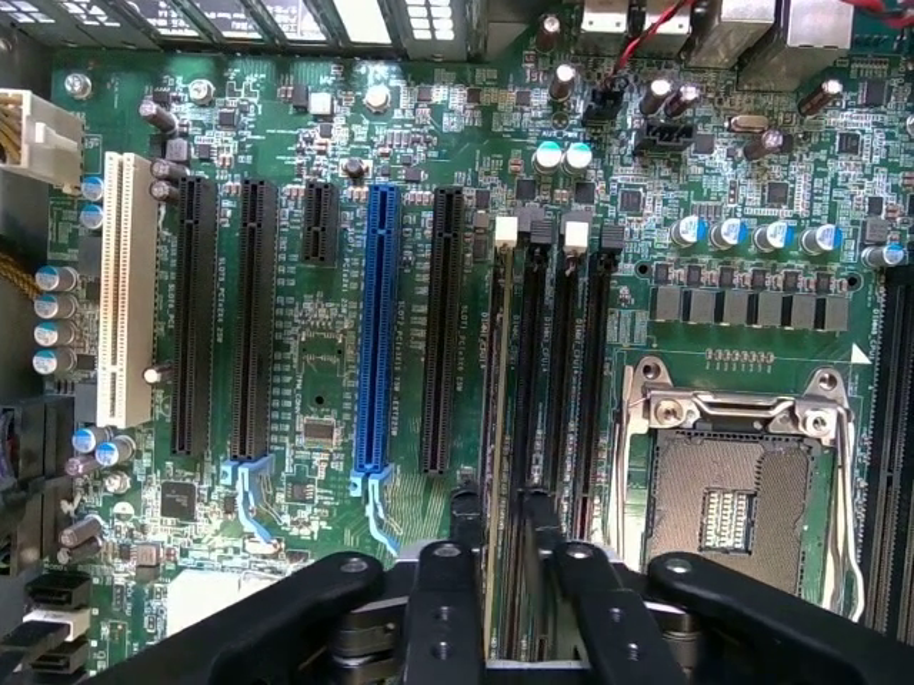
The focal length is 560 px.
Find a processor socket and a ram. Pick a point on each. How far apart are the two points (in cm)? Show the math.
Processor socket: at (729, 500), depth ≈ 18.1 cm
Ram: at (497, 398), depth ≈ 18.2 cm
Gap across the image ≈ 8.2 cm
Depth gap = 18.2 - 18.1 = 0.1 cm
Distance = √(gap across the image² + depth gap²) = √(8.2² + 0.1²) = 8.2 cm
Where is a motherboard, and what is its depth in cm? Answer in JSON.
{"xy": [336, 398], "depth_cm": 18.7}
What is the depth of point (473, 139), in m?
0.18
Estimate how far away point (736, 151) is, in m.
0.18
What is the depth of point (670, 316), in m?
0.18
